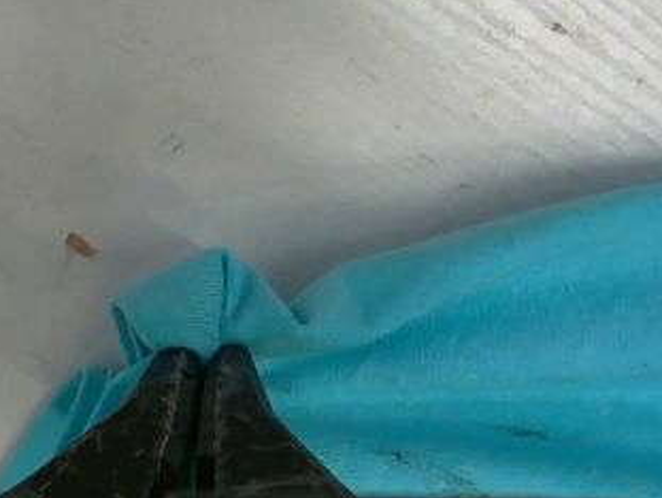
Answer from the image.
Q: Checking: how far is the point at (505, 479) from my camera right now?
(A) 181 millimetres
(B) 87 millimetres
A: (A) 181 millimetres
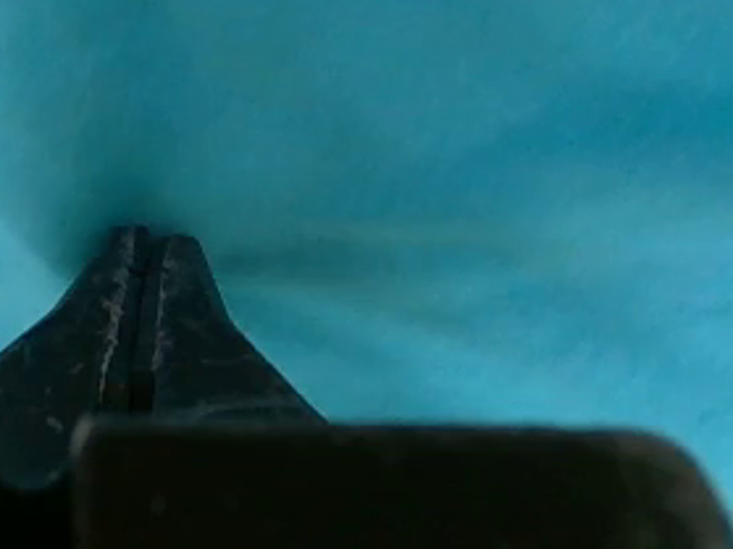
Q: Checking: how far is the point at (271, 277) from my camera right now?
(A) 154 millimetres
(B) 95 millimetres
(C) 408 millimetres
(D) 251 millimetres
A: (A) 154 millimetres
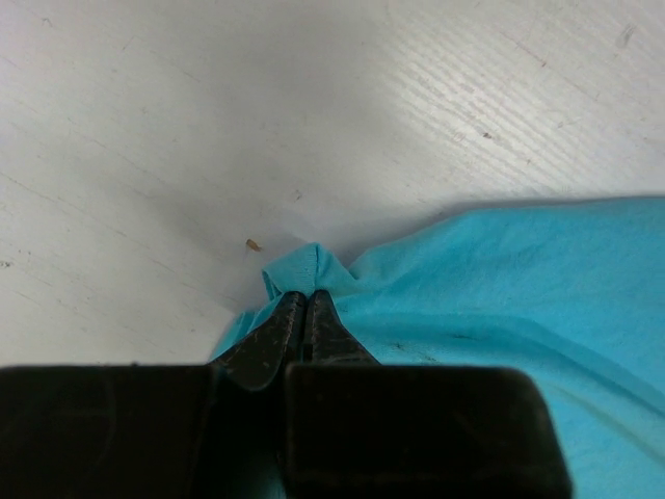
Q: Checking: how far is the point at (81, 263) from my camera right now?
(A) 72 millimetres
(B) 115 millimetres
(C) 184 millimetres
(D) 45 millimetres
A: (C) 184 millimetres
